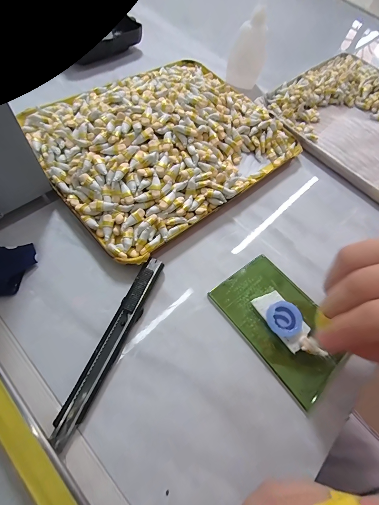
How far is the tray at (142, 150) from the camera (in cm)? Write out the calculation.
Opposite edges: (87, 229), (264, 107)
Physical span parallel to the image plane ~ 22.0 cm
Apparent span = sqrt((264 - 87)**2 + (229 - 107)**2) = 215 px
Focal length ~ 250 px
Depth = focal length * physical span / apparent span = 250 * 22.0 / 215 = 25.6 cm
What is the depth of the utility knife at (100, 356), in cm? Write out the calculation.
Opposite edges: (158, 260), (52, 448)
Physical span parallel to the image plane ~ 15.1 cm
Apparent span = sqrt((158 - 52)**2 + (448 - 260)**2) = 216 px
Depth = focal length * physical span / apparent span = 250 * 15.1 / 216 = 17.5 cm
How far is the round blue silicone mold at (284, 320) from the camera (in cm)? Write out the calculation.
Opposite edges: (283, 300), (283, 338)
Physical span parallel to the image plane ~ 3.0 cm
Apparent span = 338 - 300 = 38 px
Depth = focal length * physical span / apparent span = 250 * 3.0 / 38 = 19.7 cm
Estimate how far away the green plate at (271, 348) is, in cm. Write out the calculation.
Opposite edges: (235, 272), (328, 381)
Physical span parallel to the image plane ~ 11.3 cm
Apparent span = sqrt((328 - 235)**2 + (381 - 272)**2) = 143 px
Depth = focal length * physical span / apparent span = 250 * 11.3 / 143 = 19.8 cm
